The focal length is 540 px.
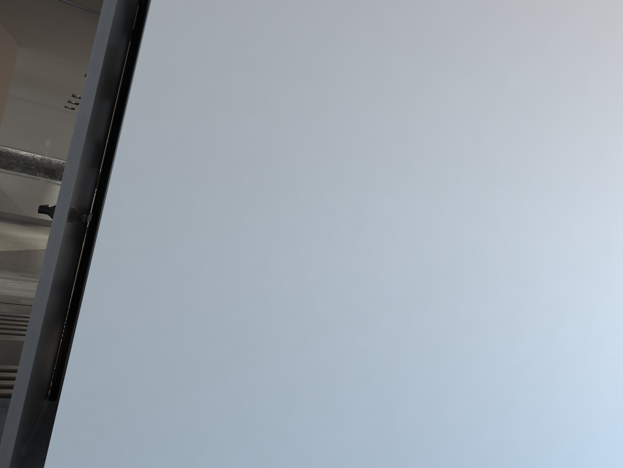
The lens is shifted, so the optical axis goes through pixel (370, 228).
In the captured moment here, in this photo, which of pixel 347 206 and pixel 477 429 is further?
pixel 477 429

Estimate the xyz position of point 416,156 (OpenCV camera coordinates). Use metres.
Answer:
(0.14, -0.23, 1.67)

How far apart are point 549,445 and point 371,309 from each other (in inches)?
36.1

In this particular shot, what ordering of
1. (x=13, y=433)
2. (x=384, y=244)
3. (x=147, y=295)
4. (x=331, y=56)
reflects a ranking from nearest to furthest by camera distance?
(x=147, y=295), (x=331, y=56), (x=384, y=244), (x=13, y=433)

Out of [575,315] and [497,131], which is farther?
[575,315]

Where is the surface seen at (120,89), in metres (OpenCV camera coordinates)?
(-1.26, -0.70, 2.70)

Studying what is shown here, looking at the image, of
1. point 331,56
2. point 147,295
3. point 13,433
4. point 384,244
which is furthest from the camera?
point 13,433

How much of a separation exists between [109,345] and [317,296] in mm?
558

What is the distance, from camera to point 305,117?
4.98ft

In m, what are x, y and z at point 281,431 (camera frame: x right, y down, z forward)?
(-0.26, 0.59, 1.55)

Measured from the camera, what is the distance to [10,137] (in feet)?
36.7

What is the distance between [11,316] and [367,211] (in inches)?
143

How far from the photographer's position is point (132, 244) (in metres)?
1.36

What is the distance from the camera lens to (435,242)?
5.64 feet

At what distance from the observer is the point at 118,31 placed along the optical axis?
6.89 feet

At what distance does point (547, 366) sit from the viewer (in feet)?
6.38

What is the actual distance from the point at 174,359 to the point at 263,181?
0.53 metres

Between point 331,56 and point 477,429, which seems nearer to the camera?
point 331,56

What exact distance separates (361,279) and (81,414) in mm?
812

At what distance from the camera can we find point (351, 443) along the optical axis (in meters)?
1.64

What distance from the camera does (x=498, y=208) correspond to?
5.95 feet

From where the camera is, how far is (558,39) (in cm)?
188

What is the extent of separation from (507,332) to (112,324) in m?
1.24
